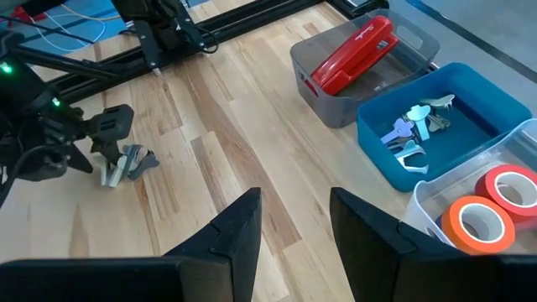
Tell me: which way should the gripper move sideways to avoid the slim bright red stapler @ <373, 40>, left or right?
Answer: left
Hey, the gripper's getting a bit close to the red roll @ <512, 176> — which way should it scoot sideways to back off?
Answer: left
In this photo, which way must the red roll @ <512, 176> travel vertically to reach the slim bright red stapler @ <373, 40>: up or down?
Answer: up
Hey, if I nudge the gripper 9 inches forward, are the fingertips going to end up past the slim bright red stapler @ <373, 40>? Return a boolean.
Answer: false
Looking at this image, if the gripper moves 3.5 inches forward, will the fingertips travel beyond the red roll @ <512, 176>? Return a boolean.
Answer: false
